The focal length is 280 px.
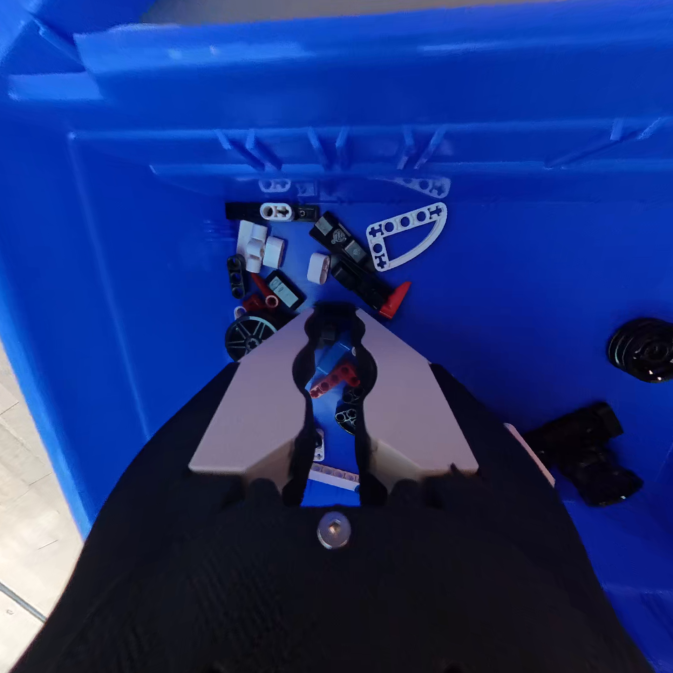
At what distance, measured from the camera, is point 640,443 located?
0.171 m

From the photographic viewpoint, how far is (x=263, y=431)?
0.072 metres

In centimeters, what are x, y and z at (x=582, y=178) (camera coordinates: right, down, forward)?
(8.5, -5.5, 9.8)

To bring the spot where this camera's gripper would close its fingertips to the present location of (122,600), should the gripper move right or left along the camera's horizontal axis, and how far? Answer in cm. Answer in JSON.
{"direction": "left", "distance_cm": 3.2}

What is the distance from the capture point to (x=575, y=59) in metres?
0.045

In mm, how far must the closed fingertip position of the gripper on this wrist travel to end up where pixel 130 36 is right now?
117

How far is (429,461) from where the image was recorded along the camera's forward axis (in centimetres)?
6.6

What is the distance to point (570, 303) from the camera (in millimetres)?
148

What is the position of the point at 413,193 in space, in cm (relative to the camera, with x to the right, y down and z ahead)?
(3.4, -6.3, 12.3)

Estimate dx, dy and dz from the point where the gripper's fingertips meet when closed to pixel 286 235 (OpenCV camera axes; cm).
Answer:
(-2.7, -3.9, -0.2)

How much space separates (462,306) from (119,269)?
0.152 meters

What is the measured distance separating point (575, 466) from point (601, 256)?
11.9cm

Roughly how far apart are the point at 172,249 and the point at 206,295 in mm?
27

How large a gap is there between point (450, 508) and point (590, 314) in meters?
0.152

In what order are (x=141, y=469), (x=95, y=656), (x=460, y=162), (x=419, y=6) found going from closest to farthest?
(x=95, y=656) < (x=141, y=469) < (x=460, y=162) < (x=419, y=6)

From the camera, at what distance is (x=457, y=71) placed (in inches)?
1.91

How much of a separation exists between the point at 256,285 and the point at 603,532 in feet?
0.829

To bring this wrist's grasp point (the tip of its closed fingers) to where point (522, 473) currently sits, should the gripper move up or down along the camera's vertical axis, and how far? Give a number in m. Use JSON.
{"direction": "down", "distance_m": 0.045}

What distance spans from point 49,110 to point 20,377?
63 mm

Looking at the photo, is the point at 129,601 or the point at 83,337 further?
the point at 83,337

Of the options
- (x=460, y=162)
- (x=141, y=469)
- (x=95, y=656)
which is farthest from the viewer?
(x=460, y=162)

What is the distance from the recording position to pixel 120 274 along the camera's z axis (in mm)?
91

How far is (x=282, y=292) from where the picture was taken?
15.2 cm

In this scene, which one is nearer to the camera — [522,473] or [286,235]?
[522,473]

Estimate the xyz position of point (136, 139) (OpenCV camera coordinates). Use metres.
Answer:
(-0.053, -0.052, 0.075)

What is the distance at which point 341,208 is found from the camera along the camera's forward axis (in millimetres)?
142

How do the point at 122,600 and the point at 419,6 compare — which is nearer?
the point at 122,600
